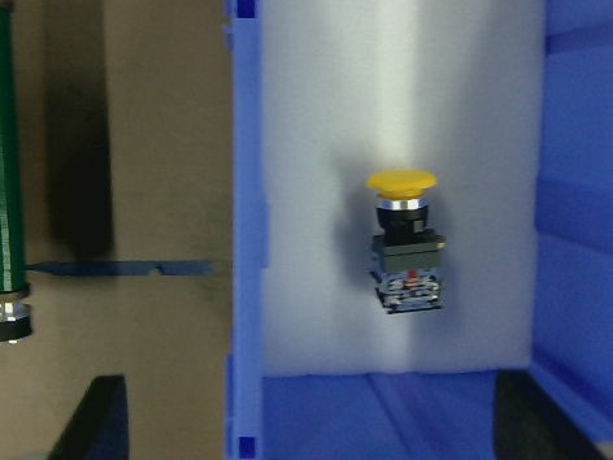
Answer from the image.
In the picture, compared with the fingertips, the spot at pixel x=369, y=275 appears higher.
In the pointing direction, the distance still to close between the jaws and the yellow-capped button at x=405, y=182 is 193 millimeters.
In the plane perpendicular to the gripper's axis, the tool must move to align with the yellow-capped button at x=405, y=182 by 70 millimeters right and 29 millimeters up.
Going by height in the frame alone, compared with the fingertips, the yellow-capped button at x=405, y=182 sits higher.
